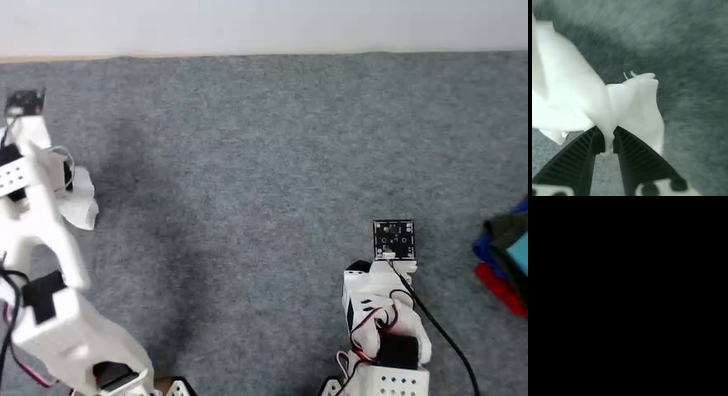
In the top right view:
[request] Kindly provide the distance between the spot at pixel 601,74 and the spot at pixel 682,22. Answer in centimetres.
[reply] 10.7 cm
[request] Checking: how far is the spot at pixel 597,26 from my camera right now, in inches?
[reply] 8.3 in
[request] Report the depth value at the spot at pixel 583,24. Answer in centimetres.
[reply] 21.3 cm
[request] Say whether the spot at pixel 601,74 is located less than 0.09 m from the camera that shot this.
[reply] no
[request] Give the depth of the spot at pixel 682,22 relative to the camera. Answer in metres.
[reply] 0.206 m
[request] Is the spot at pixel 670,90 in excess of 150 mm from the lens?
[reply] yes
